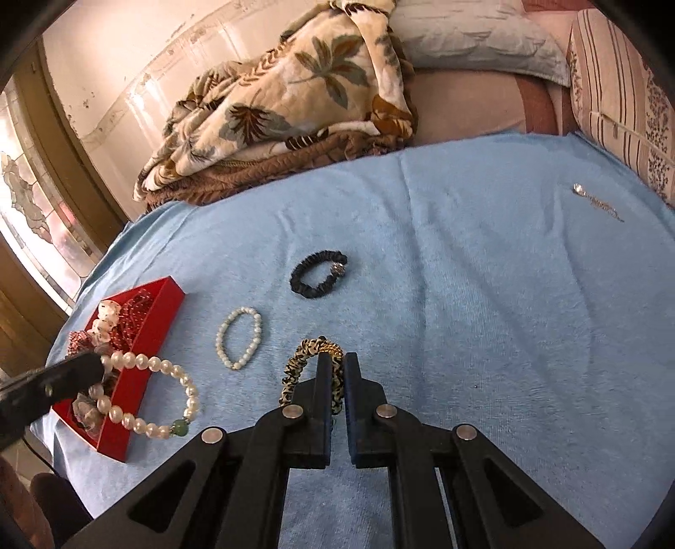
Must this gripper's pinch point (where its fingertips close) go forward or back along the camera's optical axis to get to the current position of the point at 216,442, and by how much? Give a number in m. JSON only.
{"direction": "back", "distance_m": 0.070}

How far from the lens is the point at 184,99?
1.895 ft

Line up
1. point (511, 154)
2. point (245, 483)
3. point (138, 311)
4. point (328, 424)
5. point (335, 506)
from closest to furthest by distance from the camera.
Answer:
point (245, 483) → point (328, 424) → point (335, 506) → point (138, 311) → point (511, 154)

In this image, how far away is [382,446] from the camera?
0.217 feet

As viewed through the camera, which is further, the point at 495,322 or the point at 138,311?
the point at 138,311

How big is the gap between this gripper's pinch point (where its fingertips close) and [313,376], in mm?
38

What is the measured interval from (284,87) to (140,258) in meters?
0.478

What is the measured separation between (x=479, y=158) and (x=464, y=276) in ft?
0.831

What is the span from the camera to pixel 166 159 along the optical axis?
1.839ft

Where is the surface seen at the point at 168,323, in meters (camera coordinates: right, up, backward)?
(-0.202, -0.038, -0.270)

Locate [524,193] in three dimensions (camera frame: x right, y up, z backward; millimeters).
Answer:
(224, 116, -228)

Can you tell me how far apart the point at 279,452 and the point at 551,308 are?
0.194 m

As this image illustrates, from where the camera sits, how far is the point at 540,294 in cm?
15.1

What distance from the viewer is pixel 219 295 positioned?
0.911ft

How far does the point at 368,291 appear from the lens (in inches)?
8.40

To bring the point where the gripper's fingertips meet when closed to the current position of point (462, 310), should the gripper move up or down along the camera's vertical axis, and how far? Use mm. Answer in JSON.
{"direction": "up", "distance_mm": 23}

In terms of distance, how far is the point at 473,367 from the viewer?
14.1 centimetres

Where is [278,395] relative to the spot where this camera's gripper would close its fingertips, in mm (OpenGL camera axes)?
(-40, -38, -44)

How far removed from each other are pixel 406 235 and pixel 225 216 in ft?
1.138

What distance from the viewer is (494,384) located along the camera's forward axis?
12.8 centimetres

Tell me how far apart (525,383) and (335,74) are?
492mm

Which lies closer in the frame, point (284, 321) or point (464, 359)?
point (464, 359)

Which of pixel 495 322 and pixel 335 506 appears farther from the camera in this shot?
pixel 495 322

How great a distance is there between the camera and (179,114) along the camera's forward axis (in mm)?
605

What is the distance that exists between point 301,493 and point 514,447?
4.96 inches

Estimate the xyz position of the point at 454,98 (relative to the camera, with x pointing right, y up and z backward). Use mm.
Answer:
(228, 363, -345)

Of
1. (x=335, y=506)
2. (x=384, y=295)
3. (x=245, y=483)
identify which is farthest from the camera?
(x=384, y=295)
